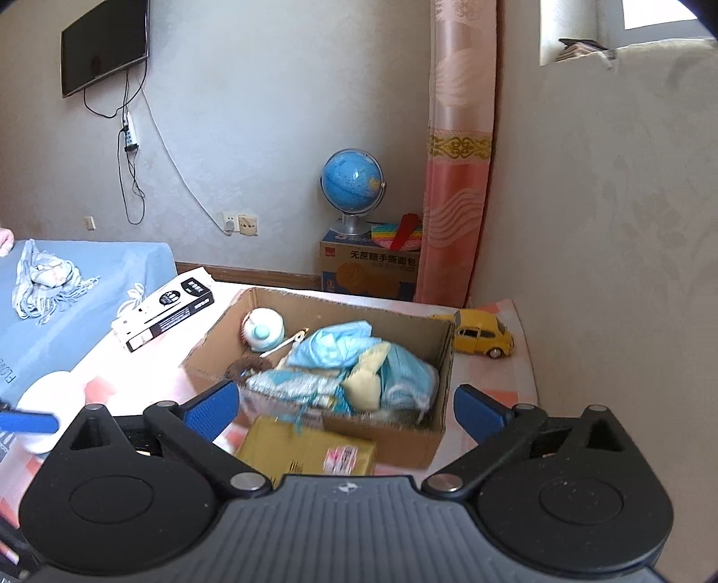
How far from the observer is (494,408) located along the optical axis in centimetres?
9.4

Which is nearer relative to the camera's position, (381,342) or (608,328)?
(608,328)

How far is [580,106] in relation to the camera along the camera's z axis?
0.24 m

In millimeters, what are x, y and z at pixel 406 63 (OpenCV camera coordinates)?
(187, -803, 877)

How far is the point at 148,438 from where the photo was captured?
0.07 meters

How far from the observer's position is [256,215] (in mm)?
1322

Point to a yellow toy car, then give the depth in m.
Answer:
[485,334], 0.363 m

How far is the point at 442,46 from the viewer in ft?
1.74

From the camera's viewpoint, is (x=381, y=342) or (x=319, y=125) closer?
(x=381, y=342)

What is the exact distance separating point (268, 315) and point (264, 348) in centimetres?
3.7

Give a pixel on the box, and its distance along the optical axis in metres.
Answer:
(404, 443), 0.232 metres

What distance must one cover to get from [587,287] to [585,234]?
52 millimetres

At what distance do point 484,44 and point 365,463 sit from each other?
0.79 metres

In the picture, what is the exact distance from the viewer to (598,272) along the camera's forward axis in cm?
23.0

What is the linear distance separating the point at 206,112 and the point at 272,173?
1.305 ft

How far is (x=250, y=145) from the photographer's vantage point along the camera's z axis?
114.9cm

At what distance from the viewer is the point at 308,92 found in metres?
1.00

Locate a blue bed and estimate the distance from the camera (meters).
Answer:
(112, 271), 0.721 meters

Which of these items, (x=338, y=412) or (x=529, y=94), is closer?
(x=338, y=412)

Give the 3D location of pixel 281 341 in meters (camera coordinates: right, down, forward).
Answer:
(-0.076, 0.037, 0.363)
